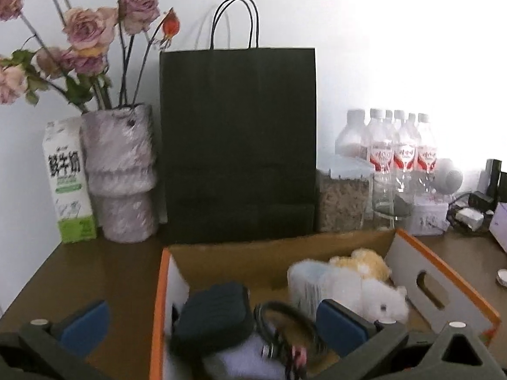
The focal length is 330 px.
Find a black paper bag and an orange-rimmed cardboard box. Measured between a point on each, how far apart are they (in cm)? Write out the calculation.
Black paper bag: pixel (238, 140), depth ≈ 51.2 cm
Orange-rimmed cardboard box: pixel (434, 275), depth ≈ 32.8 cm
Difference in the image plane ≈ 30.3 cm
Depth difference = 51.2 − 32.8 = 18.4 cm
Distance = √(difference in the image plane² + depth difference²) = √(30.3² + 18.4²) = 35.4 cm
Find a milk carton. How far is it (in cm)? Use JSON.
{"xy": [68, 183], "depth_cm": 55.5}
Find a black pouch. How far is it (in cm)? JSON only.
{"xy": [214, 318], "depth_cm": 26.5}
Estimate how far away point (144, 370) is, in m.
0.308
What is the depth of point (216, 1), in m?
0.512
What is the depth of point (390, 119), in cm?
57.0
